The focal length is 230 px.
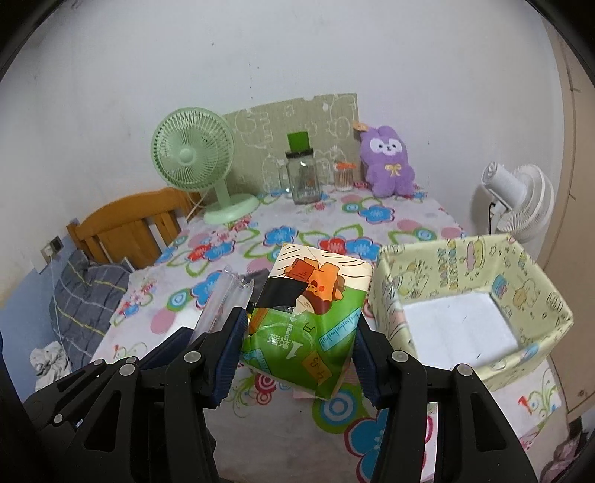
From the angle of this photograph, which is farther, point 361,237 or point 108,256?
point 108,256

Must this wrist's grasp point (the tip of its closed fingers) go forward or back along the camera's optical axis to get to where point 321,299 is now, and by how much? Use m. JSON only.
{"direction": "back", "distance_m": 0.022}

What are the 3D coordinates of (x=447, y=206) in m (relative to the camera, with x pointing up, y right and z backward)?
(0.182, 0.565, -0.702)

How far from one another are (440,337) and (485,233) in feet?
2.820

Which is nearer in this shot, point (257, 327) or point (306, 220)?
point (257, 327)

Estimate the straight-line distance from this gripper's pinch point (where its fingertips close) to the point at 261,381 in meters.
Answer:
0.154

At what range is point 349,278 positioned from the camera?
0.111 metres

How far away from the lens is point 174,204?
29.05 inches

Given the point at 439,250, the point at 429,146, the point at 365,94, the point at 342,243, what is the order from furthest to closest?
the point at 429,146
the point at 365,94
the point at 342,243
the point at 439,250

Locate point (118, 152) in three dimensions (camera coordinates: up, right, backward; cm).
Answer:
(40.7, -70.8, -64.0)

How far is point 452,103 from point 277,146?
1.978 ft

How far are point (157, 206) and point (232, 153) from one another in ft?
1.523

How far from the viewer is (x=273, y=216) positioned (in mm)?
576

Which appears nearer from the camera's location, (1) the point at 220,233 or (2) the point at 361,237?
(2) the point at 361,237

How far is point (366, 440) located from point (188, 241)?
0.568 meters

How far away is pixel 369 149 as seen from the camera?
0.552 metres

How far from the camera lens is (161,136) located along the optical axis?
1.389 ft

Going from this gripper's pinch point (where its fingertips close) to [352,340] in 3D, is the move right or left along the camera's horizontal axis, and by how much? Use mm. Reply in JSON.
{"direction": "right", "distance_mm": 25}

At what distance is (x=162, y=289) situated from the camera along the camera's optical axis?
40.5 centimetres

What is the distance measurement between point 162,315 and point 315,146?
1.983 ft

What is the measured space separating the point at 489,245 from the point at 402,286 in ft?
0.425

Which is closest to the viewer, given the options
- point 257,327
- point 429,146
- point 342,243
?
point 257,327

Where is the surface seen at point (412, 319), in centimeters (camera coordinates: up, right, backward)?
(-7.9, 14.2, -24.6)

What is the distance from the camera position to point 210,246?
1.665ft

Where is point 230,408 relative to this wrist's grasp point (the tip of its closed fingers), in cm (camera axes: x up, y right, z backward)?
(-13.4, -7.4, -7.7)

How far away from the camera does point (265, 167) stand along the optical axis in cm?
68.9

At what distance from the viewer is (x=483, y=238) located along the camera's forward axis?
0.679ft
